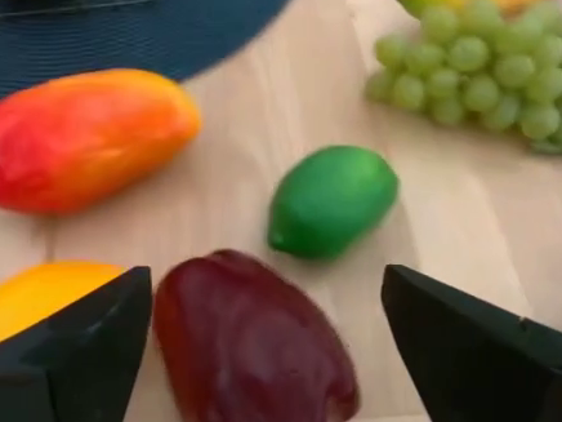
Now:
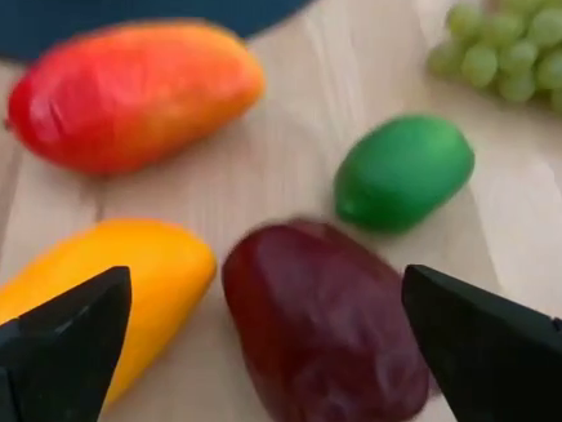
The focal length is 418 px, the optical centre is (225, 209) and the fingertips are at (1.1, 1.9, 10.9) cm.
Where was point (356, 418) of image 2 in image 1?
out of view
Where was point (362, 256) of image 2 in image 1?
[279, 286]
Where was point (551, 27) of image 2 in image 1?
[467, 55]
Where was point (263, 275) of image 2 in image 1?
[186, 309]
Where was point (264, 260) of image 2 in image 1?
[187, 293]
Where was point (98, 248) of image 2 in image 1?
[37, 289]
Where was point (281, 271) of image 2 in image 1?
[203, 304]
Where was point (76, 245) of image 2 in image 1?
[18, 286]
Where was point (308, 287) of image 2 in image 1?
[228, 319]
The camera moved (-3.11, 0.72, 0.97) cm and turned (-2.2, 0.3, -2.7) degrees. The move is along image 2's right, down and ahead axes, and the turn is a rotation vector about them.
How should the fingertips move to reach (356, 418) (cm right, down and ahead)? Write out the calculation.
Same point in image 1: out of view, so can't triangulate
Depth by eye ~ 12.1 cm
Right of the camera = (x - centre x) * depth / focal length = (356 - 225) * 12.1 / 418 = 3.8 cm
Down from the camera = (y - centre y) * depth / focal length = (418 - 209) * 12.1 / 418 = 6.0 cm
From the fingertips = (right, down, depth) - fingertips = (3.8, 6.0, 12.1) - (1.1, 1.9, 10.9) = (2.7, 4.1, 1.2) cm
Between the fingers? no
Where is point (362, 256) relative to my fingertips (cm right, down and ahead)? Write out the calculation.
Same point in image 1: (279, 286)
Lens distortion: small
With the camera's turn undone = (279, 286) rotated by (2.2, -0.3, 2.7) degrees = (273, 272)
Shift in x = 273 - 362 = -89 px
Pixels from centre = 273 - 225 = 48 px
Depth = (focal length * move right - pixels from centre * move ahead) / shift = (418 * (-3.11) - 48 * 0.97) / (-89) = (-1299.98 - 46.56) / (-89) = -1346.54 / (-89) = 15.1 cm
Right of the camera = (x - centre x) * depth / focal length = (362 - 225) * 15.1 / 418 = 4.9 cm
Down from the camera = (y - centre y) * depth / focal length = (256 - 209) * 15.1 / 418 = 1.7 cm
From the fingertips = (right, down, depth) - fingertips = (4.9, 1.7, 15.1) - (1.1, 1.9, 10.9) = (3.8, -0.2, 4.2) cm
Between the fingers? no
